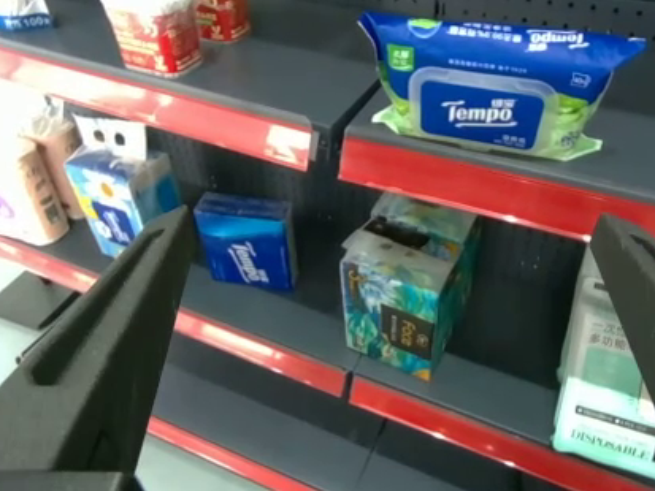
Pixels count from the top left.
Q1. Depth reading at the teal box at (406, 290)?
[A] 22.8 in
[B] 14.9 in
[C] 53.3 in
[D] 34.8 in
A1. [A]

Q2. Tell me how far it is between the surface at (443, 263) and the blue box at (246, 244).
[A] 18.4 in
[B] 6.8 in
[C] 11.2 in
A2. [C]

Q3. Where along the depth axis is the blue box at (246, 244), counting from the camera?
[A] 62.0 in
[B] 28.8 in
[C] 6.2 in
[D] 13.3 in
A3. [B]

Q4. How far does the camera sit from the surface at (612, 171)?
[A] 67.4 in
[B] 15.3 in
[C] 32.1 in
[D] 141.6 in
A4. [B]

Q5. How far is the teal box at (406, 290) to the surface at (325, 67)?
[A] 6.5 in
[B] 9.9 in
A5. [B]

